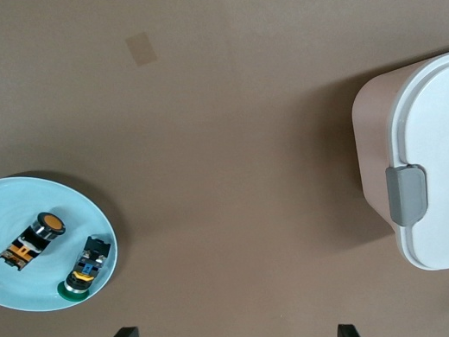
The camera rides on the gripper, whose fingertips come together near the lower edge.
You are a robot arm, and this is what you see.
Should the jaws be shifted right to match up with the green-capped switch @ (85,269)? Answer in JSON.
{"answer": false}
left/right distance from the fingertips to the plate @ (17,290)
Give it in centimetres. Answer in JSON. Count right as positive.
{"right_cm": -31.1}
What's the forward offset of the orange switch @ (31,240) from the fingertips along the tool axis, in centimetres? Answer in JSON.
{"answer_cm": 21.7}
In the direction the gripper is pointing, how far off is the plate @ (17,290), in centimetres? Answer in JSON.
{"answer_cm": 26.6}
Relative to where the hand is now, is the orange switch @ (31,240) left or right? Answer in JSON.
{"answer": "left"}
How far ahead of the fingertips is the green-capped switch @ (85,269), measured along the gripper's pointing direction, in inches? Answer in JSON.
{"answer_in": 9.6}
